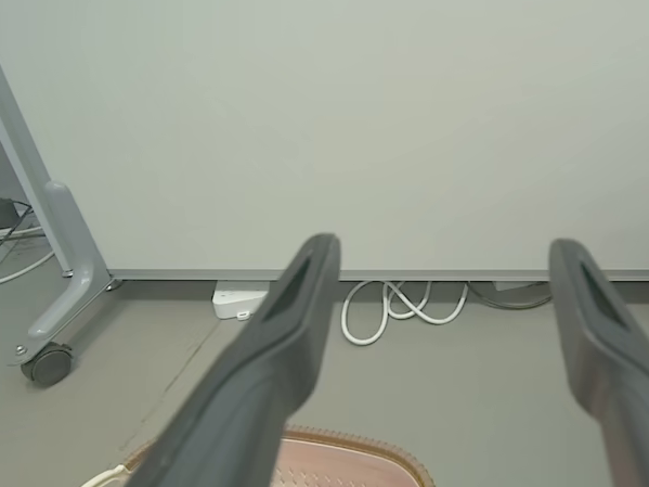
What is the true 3D distance from the spot at column 98, row 208 to the spot at column 61, row 199?
Approximately 5.3 centimeters

Let me check the distance from the spot at column 119, row 369 to the spot at column 600, row 122.
Approximately 77.2 centimeters

Estimate depth: the spot at column 207, row 37.
Approximately 69.5 centimeters

Is the spot at column 370, row 333 further back in the scene than the spot at column 0, row 202? Write 1 for yes and 0 for no.
0

